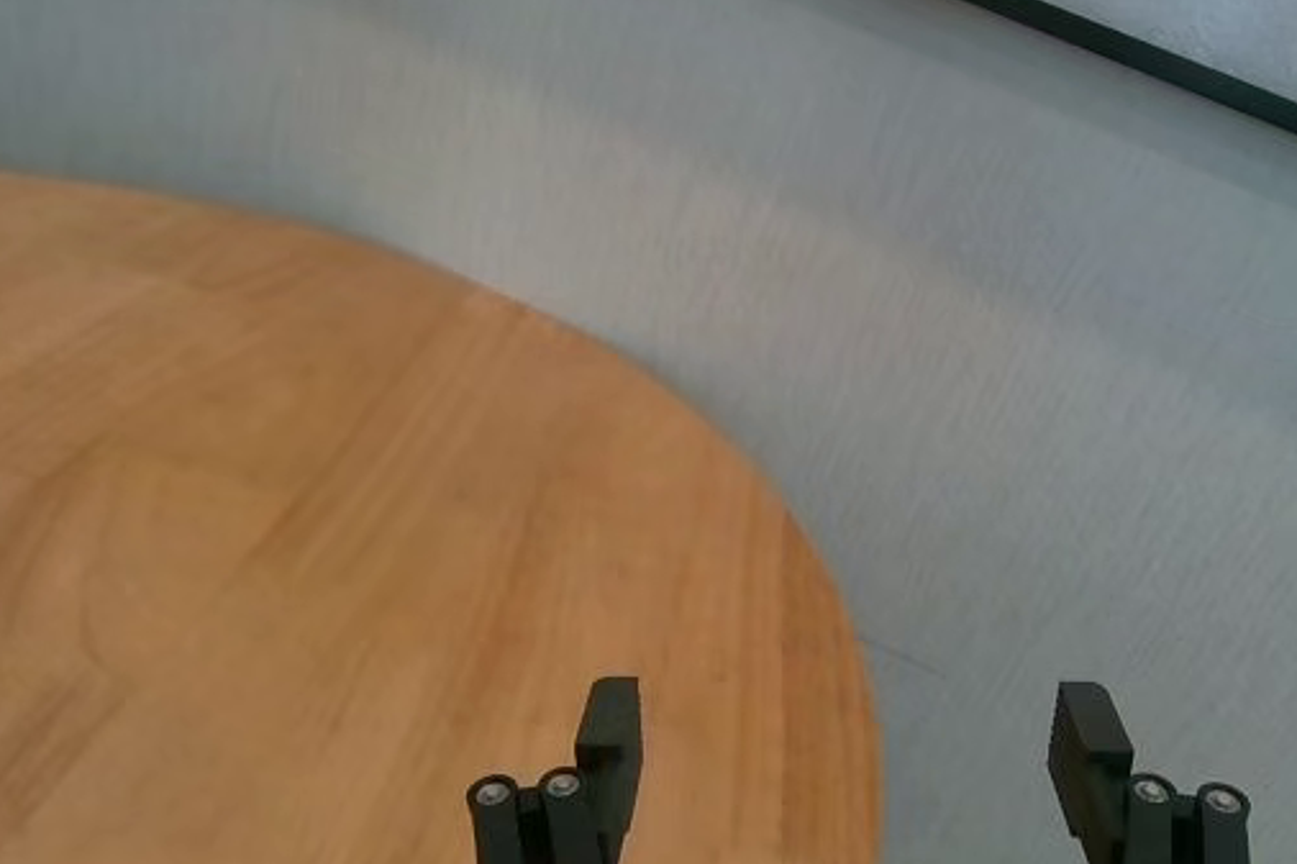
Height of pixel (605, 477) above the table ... 0 centimeters
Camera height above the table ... 25 centimeters
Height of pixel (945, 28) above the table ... 22 centimeters
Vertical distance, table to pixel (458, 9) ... 14 centimeters
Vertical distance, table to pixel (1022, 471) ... 3 centimeters
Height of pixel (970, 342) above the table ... 8 centimeters
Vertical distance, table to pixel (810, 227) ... 11 centimeters
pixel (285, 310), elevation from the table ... 0 centimeters
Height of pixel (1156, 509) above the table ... 4 centimeters
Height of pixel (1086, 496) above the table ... 3 centimeters
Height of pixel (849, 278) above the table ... 9 centimeters
